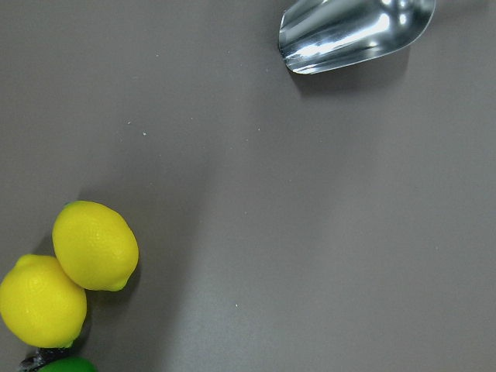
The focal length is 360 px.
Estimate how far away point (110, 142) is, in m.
0.38
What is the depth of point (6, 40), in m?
0.38
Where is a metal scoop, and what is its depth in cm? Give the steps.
Pixel: (353, 32)
Edges: (278, 37), (418, 37)
Size in pixels = 418 - 278 = 140 px
Real size ≈ 13.5 cm
Distance = focal length · real size / size in pixels = 360 · 13.5 / 140 = 34.7 cm
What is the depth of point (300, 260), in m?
0.37
